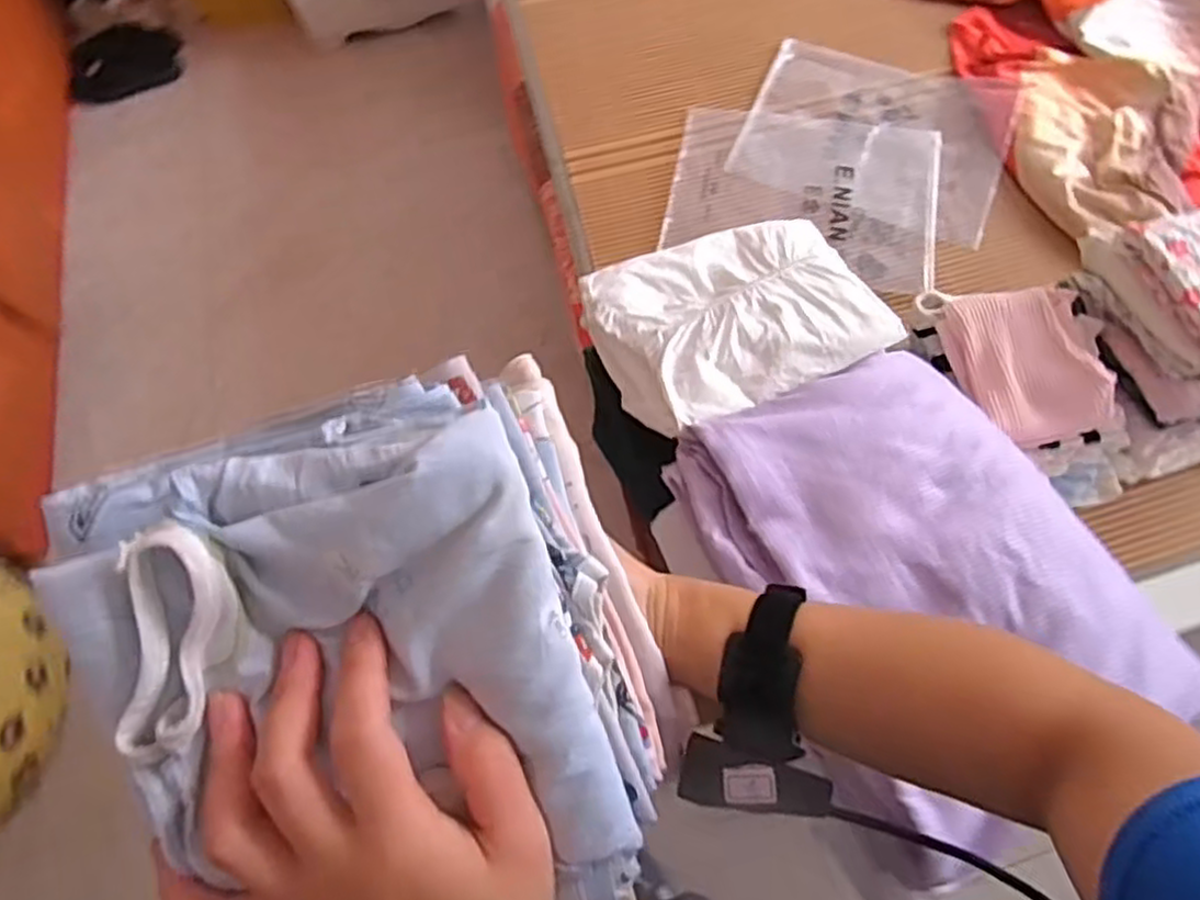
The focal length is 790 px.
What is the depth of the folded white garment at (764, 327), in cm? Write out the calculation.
Edge pixels: (605, 370), (858, 275)
True size ≈ 28.8 cm
Apparent size = √((858 − 605)² + (370 − 275)²) = 270 px
Distance = focal length × true size ÷ apparent size = 790 × 28.8 ÷ 270 = 84.3 cm
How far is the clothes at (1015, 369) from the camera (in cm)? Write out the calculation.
Edge pixels: (952, 373), (1115, 374)
True size ≈ 17.2 cm
Apparent size = √((1115 − 952)² + (374 − 373)²) = 163 px
Distance = focal length × true size ÷ apparent size = 790 × 17.2 ÷ 163 = 83.4 cm
